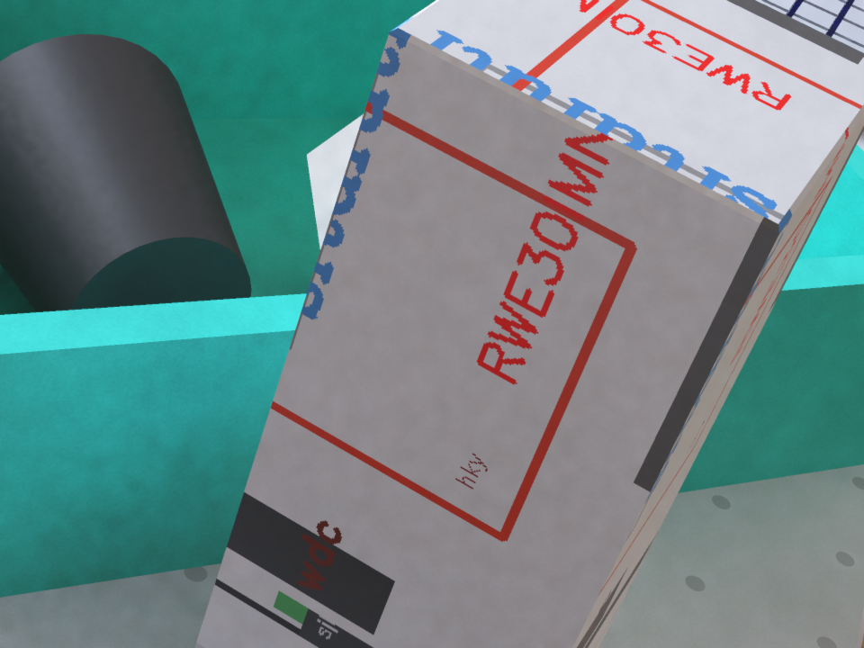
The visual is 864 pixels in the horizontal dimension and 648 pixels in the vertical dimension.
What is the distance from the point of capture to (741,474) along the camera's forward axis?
523 mm

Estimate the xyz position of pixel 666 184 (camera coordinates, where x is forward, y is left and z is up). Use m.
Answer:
(0.251, -0.033, 0.020)

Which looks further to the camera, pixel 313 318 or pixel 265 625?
pixel 265 625

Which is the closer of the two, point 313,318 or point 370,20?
point 313,318

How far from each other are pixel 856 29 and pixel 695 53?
0.523 meters

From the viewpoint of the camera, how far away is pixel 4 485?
1.269 feet

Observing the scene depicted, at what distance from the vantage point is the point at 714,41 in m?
0.288

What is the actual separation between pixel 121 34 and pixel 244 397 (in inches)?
7.61

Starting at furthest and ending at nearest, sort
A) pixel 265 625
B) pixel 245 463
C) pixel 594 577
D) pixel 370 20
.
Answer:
pixel 370 20, pixel 245 463, pixel 265 625, pixel 594 577

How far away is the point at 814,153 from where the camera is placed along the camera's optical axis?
0.878ft

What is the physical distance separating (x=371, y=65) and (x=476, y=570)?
338mm

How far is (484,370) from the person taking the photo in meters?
0.279

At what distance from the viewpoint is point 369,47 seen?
1.980 ft

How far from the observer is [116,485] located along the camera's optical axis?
0.403 metres

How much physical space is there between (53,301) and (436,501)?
17.5cm

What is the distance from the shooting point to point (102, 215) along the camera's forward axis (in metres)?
0.435

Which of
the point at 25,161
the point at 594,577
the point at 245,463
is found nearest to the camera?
the point at 594,577

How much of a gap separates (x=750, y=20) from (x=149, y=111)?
20.7 centimetres

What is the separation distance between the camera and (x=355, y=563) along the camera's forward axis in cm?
31.0

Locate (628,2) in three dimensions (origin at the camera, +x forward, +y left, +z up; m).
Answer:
(0.291, -0.032, 0.052)

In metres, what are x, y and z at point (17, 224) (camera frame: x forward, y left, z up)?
(0.449, 0.104, 0.025)

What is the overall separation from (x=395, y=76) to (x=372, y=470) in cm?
7.1
